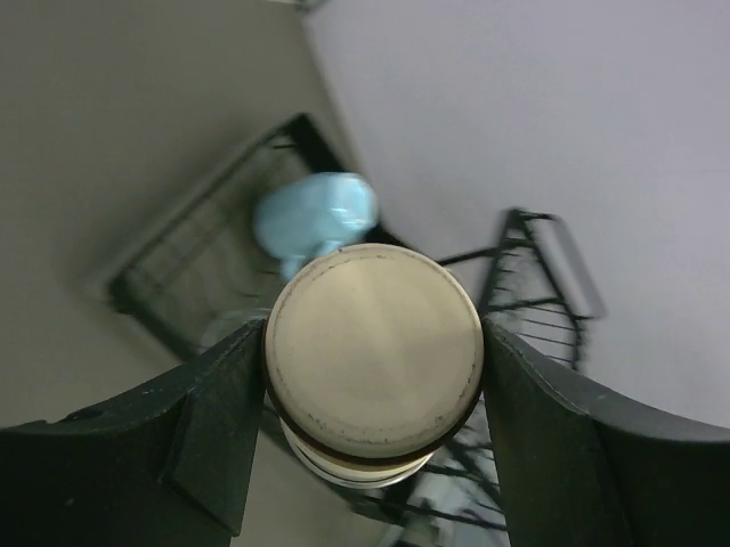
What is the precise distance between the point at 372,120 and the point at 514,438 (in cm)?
67.1

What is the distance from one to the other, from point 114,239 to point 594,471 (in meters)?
0.424

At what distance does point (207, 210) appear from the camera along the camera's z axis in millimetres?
449

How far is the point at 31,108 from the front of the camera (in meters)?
0.365

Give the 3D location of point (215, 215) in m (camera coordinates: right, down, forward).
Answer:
(-0.159, -0.060, 0.455)

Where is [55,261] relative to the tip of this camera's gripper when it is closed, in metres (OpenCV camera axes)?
(-0.257, -0.029, 0.209)

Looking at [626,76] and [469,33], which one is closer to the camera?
[626,76]

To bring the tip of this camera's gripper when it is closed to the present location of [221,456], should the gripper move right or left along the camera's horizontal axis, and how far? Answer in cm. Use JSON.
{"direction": "left", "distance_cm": 3.5}

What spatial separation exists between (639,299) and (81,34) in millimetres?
696

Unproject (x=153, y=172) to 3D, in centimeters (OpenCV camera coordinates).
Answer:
(-21.2, -9.9, 43.2)

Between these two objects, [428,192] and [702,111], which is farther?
[428,192]

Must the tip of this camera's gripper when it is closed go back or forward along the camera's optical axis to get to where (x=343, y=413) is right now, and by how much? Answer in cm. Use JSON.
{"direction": "back", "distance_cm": 3.2}

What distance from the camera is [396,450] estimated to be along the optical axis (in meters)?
0.115

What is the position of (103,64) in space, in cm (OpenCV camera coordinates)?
(-25.2, -19.8, 41.5)

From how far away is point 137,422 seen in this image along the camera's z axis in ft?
0.228

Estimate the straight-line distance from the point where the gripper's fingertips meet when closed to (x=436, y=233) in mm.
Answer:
592

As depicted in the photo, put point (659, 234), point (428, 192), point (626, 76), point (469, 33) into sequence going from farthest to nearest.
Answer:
point (428, 192) > point (469, 33) > point (659, 234) > point (626, 76)

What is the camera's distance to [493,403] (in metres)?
0.128

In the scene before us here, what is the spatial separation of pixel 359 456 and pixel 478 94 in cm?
59.3

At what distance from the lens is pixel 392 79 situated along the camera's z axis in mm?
670

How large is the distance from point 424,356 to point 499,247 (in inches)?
12.32

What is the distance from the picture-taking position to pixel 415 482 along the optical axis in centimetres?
54.0

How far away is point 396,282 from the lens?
0.137 metres

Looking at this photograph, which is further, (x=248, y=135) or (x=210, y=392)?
(x=248, y=135)

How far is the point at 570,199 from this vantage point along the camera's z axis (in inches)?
23.20

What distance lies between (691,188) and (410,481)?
1.555 feet

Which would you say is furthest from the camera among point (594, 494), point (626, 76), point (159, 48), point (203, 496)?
point (626, 76)
